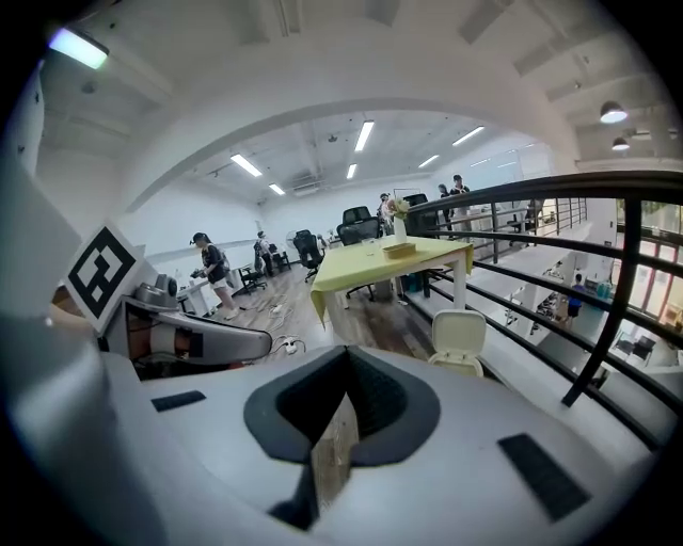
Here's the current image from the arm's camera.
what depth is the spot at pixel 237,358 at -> 10 cm.
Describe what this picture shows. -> A fisheye view of a bright white office with people, black chairs, a table with a yellow-green cloth and a black railing overlooking a lower floor.
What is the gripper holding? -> Nothing
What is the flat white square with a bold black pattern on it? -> A visual marker tag
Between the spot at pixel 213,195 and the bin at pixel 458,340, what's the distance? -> 558 cm.
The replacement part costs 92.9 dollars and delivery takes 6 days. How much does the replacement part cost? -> 92.9 dollars
